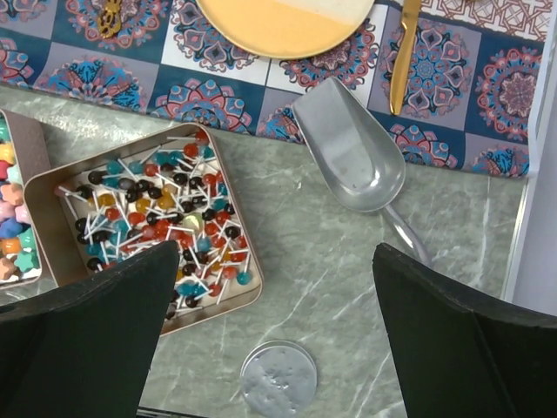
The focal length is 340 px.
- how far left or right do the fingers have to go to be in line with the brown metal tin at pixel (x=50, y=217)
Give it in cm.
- 23.1cm to the left
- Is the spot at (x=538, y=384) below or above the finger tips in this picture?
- below
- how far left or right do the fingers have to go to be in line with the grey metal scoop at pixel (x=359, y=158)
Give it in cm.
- 8.6cm to the right
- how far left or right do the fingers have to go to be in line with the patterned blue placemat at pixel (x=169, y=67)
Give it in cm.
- 12.3cm to the left
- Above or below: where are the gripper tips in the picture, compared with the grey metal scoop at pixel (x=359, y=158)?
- below
